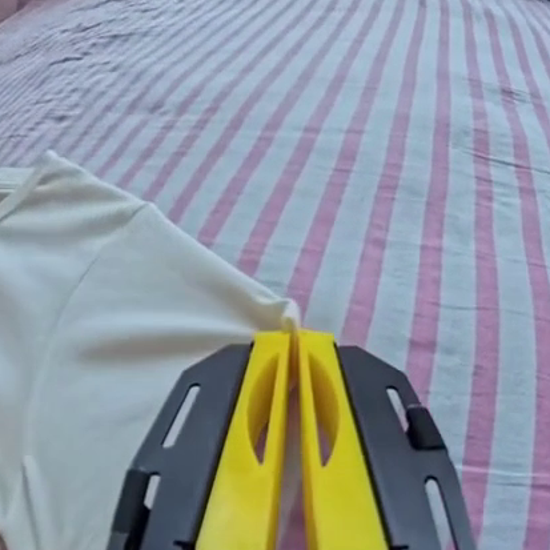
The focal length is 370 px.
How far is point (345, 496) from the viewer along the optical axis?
6.3cm

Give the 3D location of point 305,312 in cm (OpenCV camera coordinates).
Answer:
(1.8, 2.1, 21.1)

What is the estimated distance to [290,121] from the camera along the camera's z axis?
1.110ft

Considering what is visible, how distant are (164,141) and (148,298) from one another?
0.20 metres

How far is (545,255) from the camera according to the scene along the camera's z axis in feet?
0.72

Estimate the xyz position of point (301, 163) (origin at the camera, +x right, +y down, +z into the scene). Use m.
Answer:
(0.021, -0.091, 0.298)

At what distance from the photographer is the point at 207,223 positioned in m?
0.27

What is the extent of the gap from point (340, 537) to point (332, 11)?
2.270ft

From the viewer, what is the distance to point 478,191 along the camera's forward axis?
0.26m

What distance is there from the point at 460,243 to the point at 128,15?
866 mm

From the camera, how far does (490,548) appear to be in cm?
12.3

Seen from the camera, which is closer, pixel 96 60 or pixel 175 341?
pixel 175 341

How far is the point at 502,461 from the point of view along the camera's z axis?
0.15 metres

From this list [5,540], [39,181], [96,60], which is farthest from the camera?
[96,60]

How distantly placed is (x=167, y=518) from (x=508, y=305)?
0.22 meters

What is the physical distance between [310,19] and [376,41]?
0.14 metres

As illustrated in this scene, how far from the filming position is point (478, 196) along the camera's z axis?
0.846 feet

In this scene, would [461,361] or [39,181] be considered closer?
[461,361]

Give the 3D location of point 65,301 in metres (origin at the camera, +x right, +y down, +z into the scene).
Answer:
(-0.143, 0.014, 0.234)

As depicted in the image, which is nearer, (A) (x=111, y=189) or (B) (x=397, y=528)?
(B) (x=397, y=528)

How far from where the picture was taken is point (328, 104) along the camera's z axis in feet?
1.16

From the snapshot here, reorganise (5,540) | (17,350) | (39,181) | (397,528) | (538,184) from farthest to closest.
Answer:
(39,181) → (538,184) → (17,350) → (5,540) → (397,528)

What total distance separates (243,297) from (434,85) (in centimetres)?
33.0
